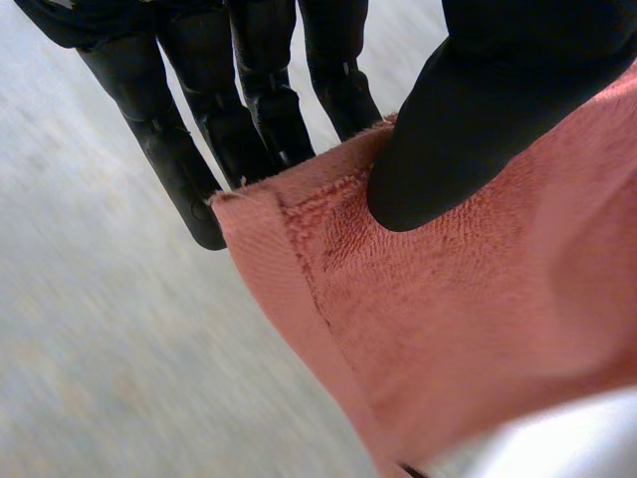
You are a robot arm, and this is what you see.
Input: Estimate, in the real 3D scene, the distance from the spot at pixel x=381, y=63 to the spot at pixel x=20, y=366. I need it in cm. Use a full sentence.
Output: Between the spot at pixel x=381, y=63 and the spot at pixel x=20, y=366, the distance is 79.6 centimeters.
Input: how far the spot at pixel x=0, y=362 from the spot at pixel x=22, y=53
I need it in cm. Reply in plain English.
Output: Straight-line distance, the spot at pixel x=0, y=362 to the spot at pixel x=22, y=53: 49.5 centimeters.
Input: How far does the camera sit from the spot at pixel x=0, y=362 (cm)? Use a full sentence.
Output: From the viewpoint of this photo, the spot at pixel x=0, y=362 is 49.2 centimeters away.
